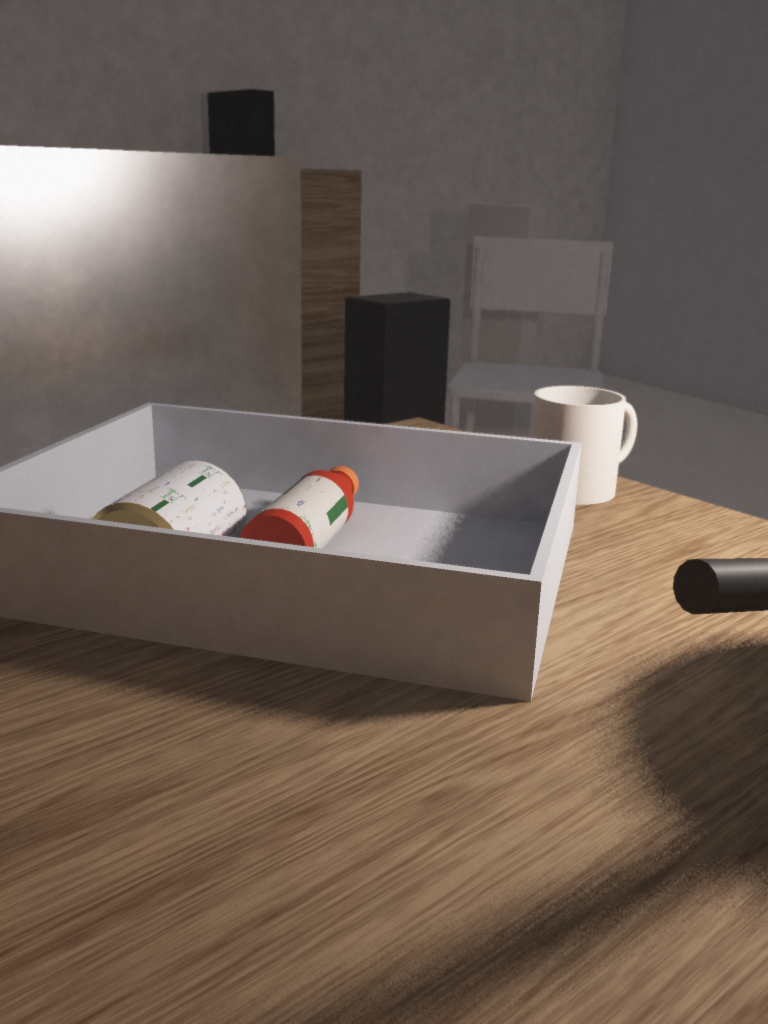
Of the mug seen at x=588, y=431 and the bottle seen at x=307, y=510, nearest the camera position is the bottle.
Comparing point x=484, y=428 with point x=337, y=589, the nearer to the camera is point x=337, y=589.
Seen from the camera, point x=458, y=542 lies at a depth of 76.5 cm.
